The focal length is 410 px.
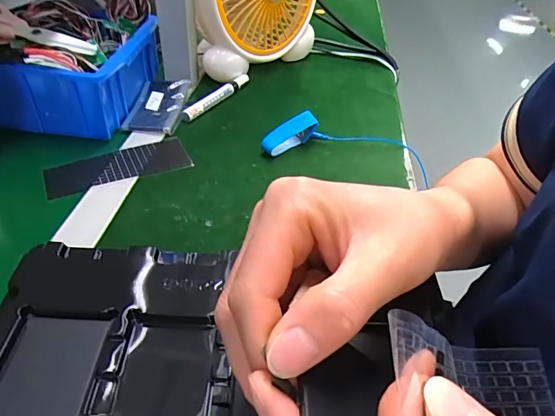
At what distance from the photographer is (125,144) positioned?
0.478 metres

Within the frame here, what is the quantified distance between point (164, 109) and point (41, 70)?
0.139 meters

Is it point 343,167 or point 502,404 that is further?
point 343,167

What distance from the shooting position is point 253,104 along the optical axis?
57.4cm

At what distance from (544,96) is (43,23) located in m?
0.550

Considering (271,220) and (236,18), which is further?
(236,18)

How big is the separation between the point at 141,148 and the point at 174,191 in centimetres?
8.9

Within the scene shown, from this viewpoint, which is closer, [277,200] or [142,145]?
[277,200]

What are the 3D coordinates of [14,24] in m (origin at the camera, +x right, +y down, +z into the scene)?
(-0.305, -0.213, 0.479)

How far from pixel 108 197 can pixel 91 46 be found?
19.3cm

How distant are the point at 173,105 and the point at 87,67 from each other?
0.343ft

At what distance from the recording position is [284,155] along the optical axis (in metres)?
0.485

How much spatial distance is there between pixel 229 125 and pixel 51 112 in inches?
8.00

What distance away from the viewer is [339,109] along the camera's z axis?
1.895 feet

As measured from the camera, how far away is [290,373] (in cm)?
13.1

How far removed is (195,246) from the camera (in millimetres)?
373

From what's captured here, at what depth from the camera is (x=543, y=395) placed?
0.169 m

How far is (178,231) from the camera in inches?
15.05

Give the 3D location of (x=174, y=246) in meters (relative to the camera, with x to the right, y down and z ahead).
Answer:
(-0.092, 0.035, 0.369)

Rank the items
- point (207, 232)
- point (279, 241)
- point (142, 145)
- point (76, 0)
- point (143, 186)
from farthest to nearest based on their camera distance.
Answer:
1. point (76, 0)
2. point (142, 145)
3. point (143, 186)
4. point (207, 232)
5. point (279, 241)

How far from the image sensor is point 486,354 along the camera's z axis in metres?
0.175

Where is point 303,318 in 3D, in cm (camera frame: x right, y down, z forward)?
(0.8, 3.6, 13.5)

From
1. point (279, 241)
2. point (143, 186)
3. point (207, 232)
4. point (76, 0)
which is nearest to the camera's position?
point (279, 241)
